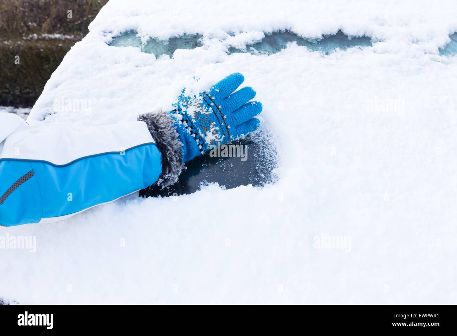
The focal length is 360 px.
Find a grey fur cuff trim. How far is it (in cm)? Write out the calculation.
Location: (165, 146)
Edges: (157, 112), (174, 182)
Size in pixels = √((174 - 157)² + (182 - 112)²) = 72 px
True size ≈ 14.7 cm
Depth = focal length · true size / size in pixels = 360 · 14.7 / 72 = 73.5 cm
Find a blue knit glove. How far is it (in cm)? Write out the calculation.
Location: (215, 116)
Edges: (179, 136), (254, 94)
Size in pixels = √((254 - 179)² + (136 - 94)²) = 86 px
True size ≈ 18.4 cm
Depth = focal length · true size / size in pixels = 360 · 18.4 / 86 = 77.0 cm
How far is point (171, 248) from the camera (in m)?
0.667
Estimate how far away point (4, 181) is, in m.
0.600
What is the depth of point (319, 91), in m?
0.852
